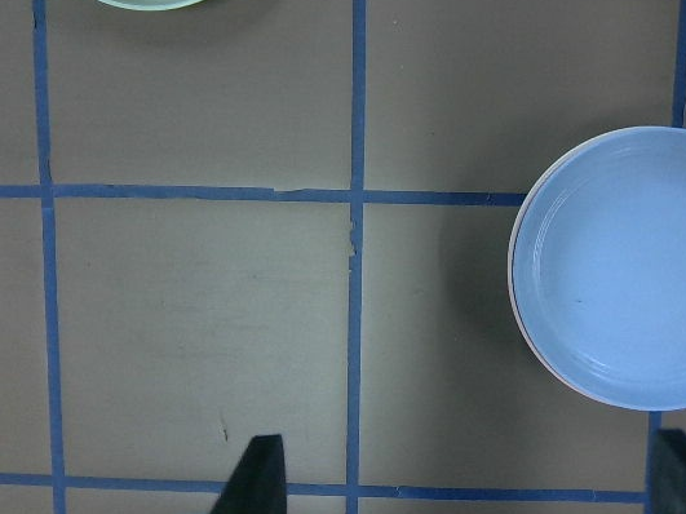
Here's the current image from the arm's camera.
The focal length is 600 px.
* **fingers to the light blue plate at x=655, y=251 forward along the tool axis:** 30.4 centimetres
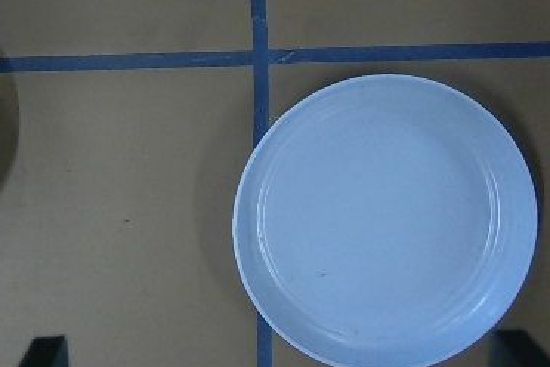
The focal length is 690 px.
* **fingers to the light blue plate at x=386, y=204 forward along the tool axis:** 30.8 centimetres
